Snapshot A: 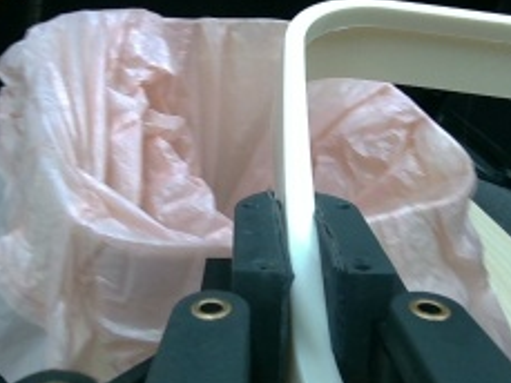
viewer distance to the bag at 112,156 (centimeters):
20.3
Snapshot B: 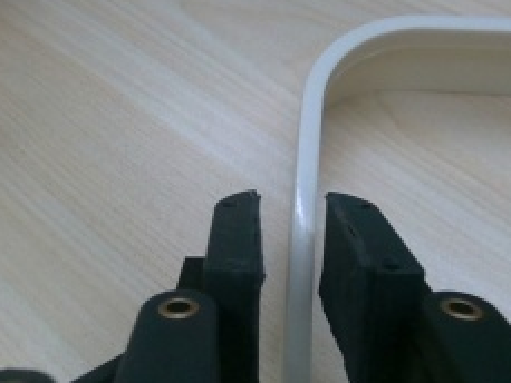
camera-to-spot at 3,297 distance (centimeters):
13.9
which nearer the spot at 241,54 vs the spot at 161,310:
spot at 161,310
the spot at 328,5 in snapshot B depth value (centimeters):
20.6
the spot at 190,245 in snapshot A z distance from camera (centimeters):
14.6
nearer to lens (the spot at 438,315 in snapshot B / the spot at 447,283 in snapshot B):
spot at 438,315 in snapshot B
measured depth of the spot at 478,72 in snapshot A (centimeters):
18.5
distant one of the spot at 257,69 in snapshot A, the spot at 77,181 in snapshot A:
spot at 257,69 in snapshot A
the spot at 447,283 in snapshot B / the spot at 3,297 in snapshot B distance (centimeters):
12.9
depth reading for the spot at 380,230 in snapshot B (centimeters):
8.3
